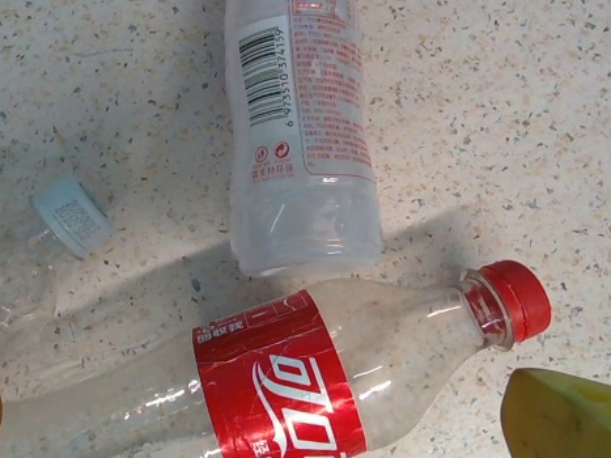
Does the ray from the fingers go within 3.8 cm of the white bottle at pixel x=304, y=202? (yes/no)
yes
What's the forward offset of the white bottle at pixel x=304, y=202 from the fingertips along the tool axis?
about 0.085 m
